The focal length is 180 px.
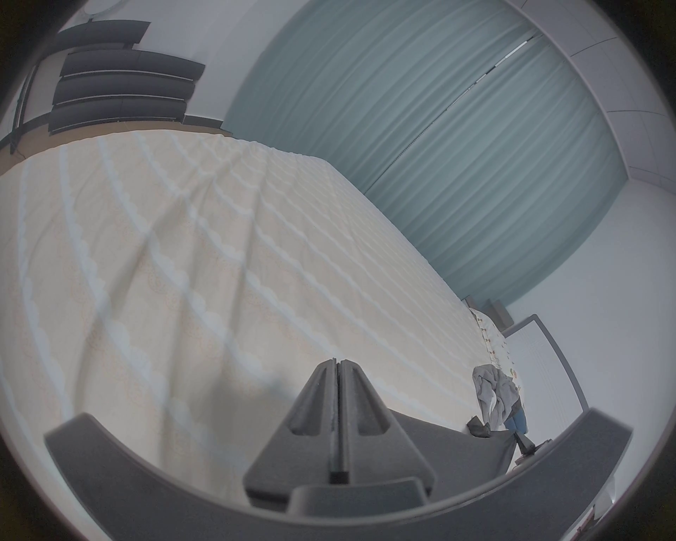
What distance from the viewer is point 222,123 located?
1.389 metres

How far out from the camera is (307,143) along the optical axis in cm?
130.4

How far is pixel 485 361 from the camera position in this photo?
0.691m

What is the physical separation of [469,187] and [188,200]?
1573 millimetres

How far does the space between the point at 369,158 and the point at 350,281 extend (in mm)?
1248

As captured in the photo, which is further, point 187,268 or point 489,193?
point 489,193

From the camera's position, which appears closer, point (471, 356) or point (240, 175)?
point (240, 175)

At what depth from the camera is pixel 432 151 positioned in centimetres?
106.9

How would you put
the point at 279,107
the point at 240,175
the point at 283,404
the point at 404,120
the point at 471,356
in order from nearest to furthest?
1. the point at 283,404
2. the point at 240,175
3. the point at 471,356
4. the point at 404,120
5. the point at 279,107

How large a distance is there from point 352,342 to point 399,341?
0.438ft

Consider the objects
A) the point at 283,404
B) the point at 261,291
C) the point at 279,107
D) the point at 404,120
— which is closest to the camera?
the point at 283,404

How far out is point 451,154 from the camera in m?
1.032

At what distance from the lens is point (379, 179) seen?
127.5cm

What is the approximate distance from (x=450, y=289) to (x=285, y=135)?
176.7 centimetres

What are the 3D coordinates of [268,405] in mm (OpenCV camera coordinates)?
(-61, 123, 137)

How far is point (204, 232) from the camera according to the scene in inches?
7.80

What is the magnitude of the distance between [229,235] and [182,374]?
0.581ft

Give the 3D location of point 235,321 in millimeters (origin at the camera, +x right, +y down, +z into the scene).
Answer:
(-100, 51, 165)

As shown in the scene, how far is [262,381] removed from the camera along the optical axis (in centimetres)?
14.9

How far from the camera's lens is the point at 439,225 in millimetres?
1282

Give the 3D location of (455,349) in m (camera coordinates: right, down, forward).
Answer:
(0.403, 0.265, 0.519)

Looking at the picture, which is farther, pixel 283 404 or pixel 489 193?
pixel 489 193

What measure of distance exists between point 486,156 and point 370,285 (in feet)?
4.728
